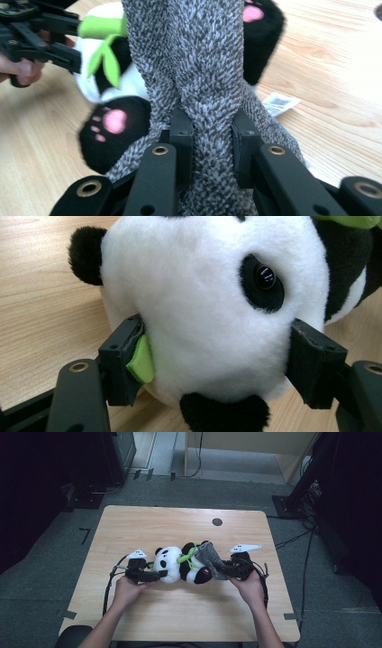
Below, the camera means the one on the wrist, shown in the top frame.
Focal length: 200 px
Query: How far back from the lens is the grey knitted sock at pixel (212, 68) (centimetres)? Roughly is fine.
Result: That's 8 centimetres.
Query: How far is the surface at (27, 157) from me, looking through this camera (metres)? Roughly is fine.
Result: I'd say 0.26 metres.
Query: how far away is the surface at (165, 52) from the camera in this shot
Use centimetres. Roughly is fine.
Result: It's about 9 centimetres away.
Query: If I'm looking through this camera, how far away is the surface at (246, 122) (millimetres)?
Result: 83 millimetres, roughly.
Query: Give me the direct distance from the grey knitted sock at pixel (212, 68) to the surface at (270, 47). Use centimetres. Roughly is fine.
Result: Around 7 centimetres.
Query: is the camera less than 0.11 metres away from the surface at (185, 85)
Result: yes
